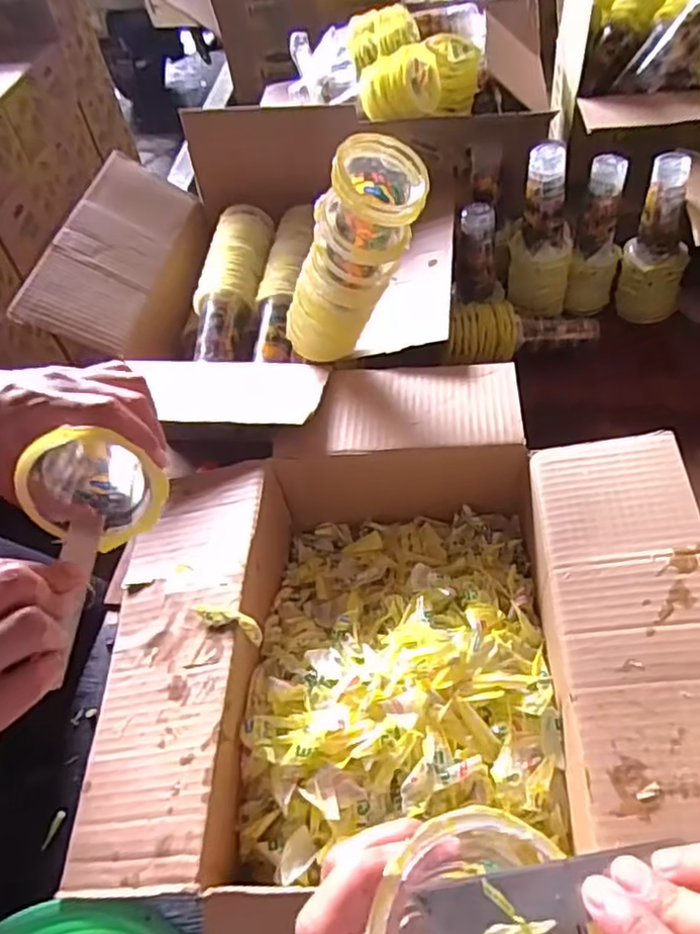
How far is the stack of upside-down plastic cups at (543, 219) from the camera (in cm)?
79.9
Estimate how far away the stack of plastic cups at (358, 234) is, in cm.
56.9
